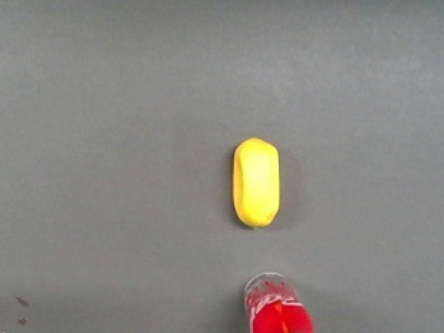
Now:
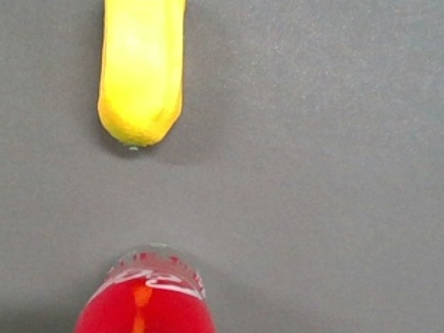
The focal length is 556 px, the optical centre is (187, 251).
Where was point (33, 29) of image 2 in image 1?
[194, 168]
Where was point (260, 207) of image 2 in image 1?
[321, 247]
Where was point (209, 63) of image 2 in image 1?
[287, 175]
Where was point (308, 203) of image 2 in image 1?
[347, 242]
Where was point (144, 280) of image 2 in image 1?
[278, 300]
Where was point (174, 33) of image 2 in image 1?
[273, 174]
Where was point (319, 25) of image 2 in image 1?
[345, 148]
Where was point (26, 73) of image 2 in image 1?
[192, 191]
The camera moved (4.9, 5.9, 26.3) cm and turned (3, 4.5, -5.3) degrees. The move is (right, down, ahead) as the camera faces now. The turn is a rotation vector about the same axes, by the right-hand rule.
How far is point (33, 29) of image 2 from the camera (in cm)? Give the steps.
In image 1: (194, 168)
Lens distortion: small
With the camera's turn undone = (194, 168) rotated by (-3, -4.5, 5.3) degrees = (157, 196)
Parallax in y = 196 − 29 = 167 px
Pixels from centre = 196 − 251 = -55 px
Depth = (focal length × move down − pixels from centre × move ahead) / parallax = (556 × 5.9 − (-55) × 26.3) / 167 = (3280.4 − (-1446.5)) / 167 = 4726.9 / 167 = 28.3 cm
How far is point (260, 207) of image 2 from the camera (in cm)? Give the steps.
In image 1: (321, 247)
Lens distortion: small
With the camera's turn undone = (321, 247) rotated by (-3, -4.5, 5.3) degrees = (274, 286)
Parallax in y = 286 − 207 = 79 px
Pixels from centre = 286 − 251 = 35 px
Depth = (focal length × move down − pixels from centre × move ahead) / parallax = (556 × 5.9 − 35 × 26.3) / 79 = (3280.4 − 920.5) / 79 = 2359.9 / 79 = 29.9 cm
